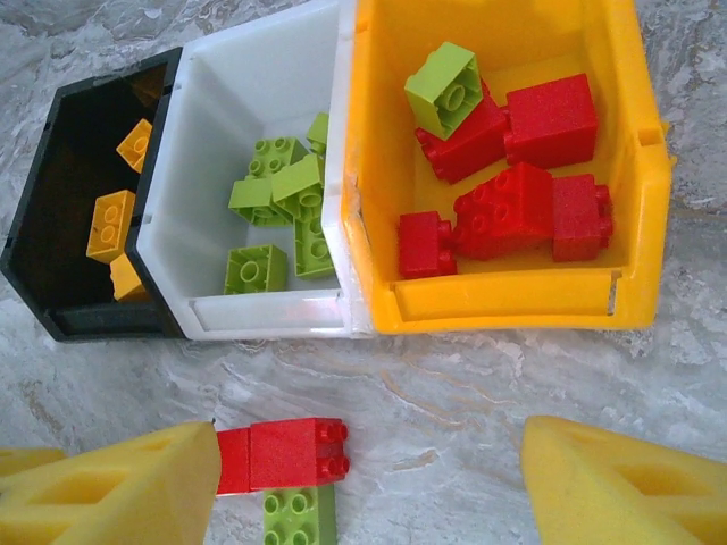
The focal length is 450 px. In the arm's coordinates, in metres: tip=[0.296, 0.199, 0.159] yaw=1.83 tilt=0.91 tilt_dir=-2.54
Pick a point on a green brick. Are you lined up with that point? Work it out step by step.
Green brick: pixel (298, 517)
Spot straight below the gripper: (486, 447)
Offset right in the image ≈ -0.092 m
Offset up in the image ≈ -0.030 m
Image right, in the arm's axes = (cos(yaw), sin(yaw)) = (cos(1.83), sin(1.83)) = (-0.256, 0.967)
Image up, in the arm's axes = (-sin(yaw), cos(yaw)) = (-0.967, -0.256)
Move = offset right × image right + offset up × image up = -0.092 × (-0.256, 0.967) + (-0.030) × (-0.967, -0.256) = (0.053, -0.081) m
Target = tip + move = (0.296, 0.199) + (0.053, -0.081) = (0.349, 0.118) m
Distance to move = √(0.053² + (-0.081)²) = 0.097 m
Lined up (within 0.02 m)? 0.097 ≥ 0.02, so no
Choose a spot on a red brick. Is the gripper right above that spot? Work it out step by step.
Red brick: pixel (284, 452)
Spot straight below the gripper: (486, 447)
Offset right in the image ≈ -0.093 m
Offset up in the image ≈ -0.001 m
Image right, in the arm's axes = (cos(yaw), sin(yaw)) = (cos(1.83), sin(1.83)) = (-0.256, 0.967)
Image up, in the arm's axes = (-sin(yaw), cos(yaw)) = (-0.967, -0.256)
Move = offset right × image right + offset up × image up = -0.093 × (-0.256, 0.967) + (-0.001) × (-0.967, -0.256) = (0.025, -0.090) m
Target = tip + move = (0.296, 0.199) + (0.025, -0.090) = (0.321, 0.109) m
Distance to move = √(0.025² + (-0.090)²) = 0.093 m
Lined up (within 0.02 m)? 0.093 ≥ 0.02, so no
